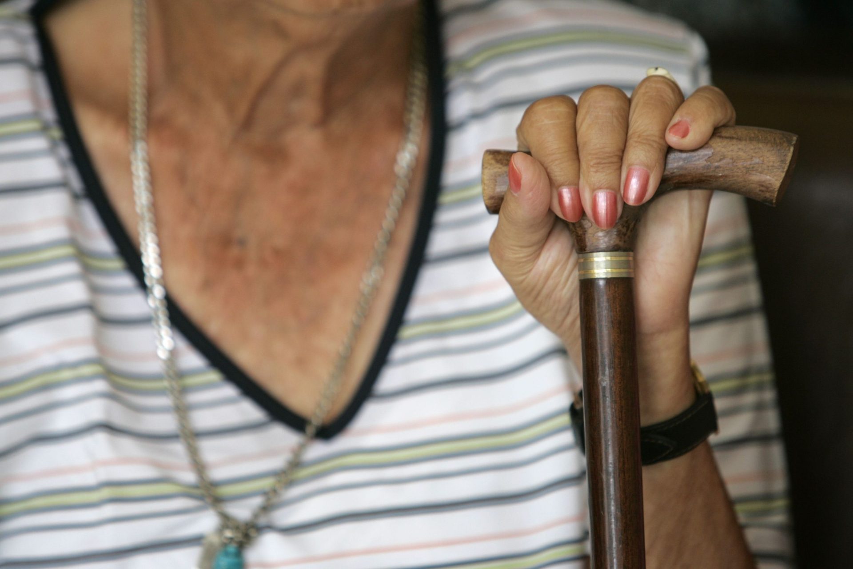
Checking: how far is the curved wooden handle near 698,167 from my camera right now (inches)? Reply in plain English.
From where the picture was taken, the curved wooden handle near 698,167 is about 18.2 inches away.
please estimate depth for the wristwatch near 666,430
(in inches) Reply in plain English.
The wristwatch near 666,430 is at a depth of 20.5 inches.
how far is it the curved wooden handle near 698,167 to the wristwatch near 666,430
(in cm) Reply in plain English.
Measured in 3D, the distance from the curved wooden handle near 698,167 to the wristwatch near 666,430 is 11.8 centimeters.
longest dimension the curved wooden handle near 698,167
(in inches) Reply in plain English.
End to end, the curved wooden handle near 698,167 spans about 4.5 inches.
